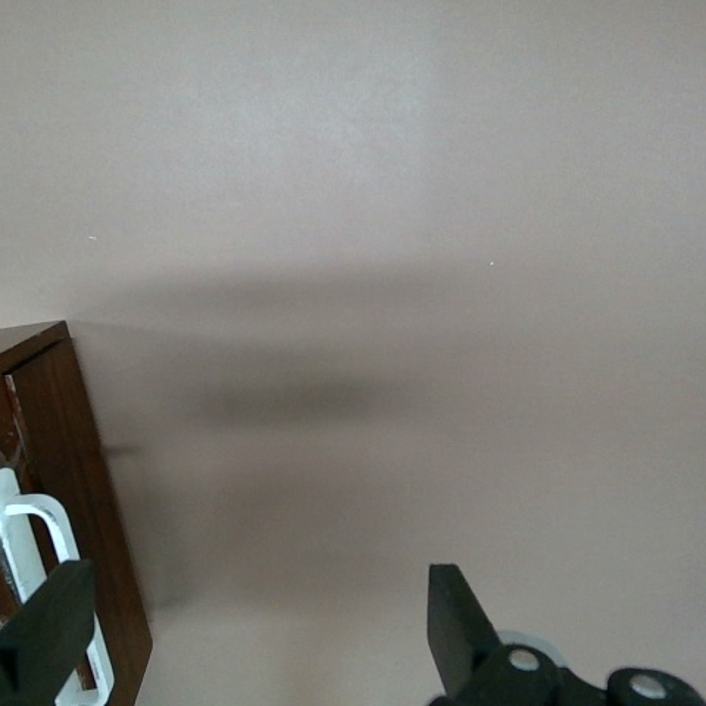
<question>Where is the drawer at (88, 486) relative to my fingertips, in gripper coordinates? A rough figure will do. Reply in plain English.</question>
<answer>You'd move 167 mm left, 108 mm down and 314 mm forward.</answer>
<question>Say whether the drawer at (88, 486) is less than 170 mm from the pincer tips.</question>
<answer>No</answer>
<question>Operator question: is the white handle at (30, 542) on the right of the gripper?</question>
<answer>No</answer>
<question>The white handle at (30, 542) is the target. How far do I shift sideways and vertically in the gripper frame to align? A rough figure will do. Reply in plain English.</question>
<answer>Go 165 mm left and 101 mm down.</answer>
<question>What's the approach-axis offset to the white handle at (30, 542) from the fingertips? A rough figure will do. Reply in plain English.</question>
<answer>200 mm forward.</answer>
